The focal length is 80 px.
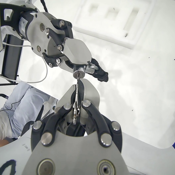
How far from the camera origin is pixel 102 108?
1.327ft

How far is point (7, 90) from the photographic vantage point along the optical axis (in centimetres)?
152.1

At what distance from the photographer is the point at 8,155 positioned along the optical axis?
228 millimetres

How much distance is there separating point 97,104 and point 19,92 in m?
0.870

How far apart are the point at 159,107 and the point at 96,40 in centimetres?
40.5

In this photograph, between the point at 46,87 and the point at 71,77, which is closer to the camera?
the point at 71,77

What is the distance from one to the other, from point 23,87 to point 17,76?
38.1cm

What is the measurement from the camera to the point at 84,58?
4.99 inches

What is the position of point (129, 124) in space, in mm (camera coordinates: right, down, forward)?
(188, 169, 375)

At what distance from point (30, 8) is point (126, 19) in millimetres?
351

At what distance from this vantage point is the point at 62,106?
84 mm

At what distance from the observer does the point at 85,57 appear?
0.129m

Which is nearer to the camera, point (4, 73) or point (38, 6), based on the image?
point (38, 6)

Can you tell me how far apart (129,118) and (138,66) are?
0.775 feet

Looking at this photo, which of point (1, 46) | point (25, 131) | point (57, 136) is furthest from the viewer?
point (25, 131)

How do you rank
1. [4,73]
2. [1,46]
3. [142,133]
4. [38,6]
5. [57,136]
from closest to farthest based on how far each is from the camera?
1. [57,136]
2. [1,46]
3. [142,133]
4. [38,6]
5. [4,73]

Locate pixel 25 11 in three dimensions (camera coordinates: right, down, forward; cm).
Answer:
(-11.6, -14.4, 12.0)

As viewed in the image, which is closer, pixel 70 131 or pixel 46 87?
pixel 46 87

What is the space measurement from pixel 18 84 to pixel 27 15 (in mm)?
805

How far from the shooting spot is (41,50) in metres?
0.141

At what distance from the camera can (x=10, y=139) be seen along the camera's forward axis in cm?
68.3

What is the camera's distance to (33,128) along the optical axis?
64mm

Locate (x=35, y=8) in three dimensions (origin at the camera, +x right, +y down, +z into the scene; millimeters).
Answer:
(-108, -166, 138)
